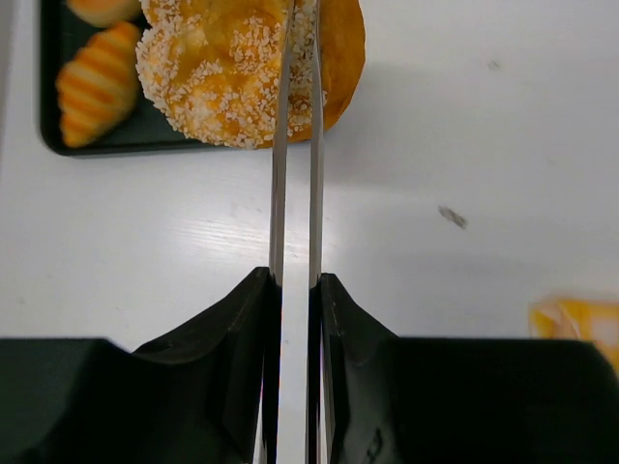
the bread seen at x=223, y=87 camera range: 166 millimetres
proximity winner the spot at pixel x=528, y=422 vs the spot at pixel x=230, y=341: the spot at pixel x=528, y=422
the spot at pixel x=186, y=204 camera distance: 434 millimetres
the spot at pixel x=129, y=272 depth (from camera): 440 millimetres
distance the bread seen at x=223, y=87 to the spot at pixel x=74, y=213: 375 millimetres
the spot at pixel x=345, y=396 distance from viewpoint: 62 millimetres
the spot at pixel x=74, y=213 range from camera: 449 millimetres
